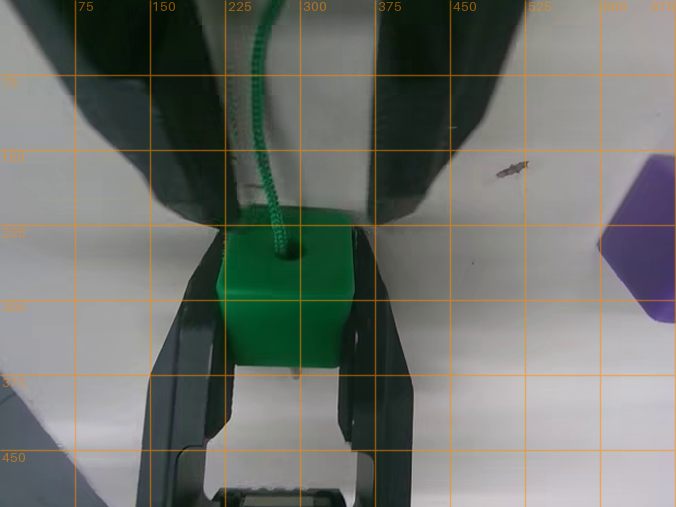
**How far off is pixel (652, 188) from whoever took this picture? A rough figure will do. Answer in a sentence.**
Pixel (652, 188) sits about 10 centimeters away.

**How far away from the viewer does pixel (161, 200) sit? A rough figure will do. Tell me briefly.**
Looks like 8 centimeters.

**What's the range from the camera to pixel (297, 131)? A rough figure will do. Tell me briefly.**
Looks like 10 centimeters.

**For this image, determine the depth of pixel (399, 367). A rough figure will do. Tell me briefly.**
10 centimeters.

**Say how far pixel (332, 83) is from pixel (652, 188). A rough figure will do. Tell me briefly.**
Roughly 8 centimeters in a straight line.

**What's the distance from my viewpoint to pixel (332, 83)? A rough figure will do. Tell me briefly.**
9 centimeters from the camera.

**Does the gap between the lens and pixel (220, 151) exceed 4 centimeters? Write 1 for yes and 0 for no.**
1

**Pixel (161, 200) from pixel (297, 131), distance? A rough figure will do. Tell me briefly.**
About 4 centimeters.

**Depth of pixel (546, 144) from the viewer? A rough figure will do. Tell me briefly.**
About 10 centimeters from the camera.

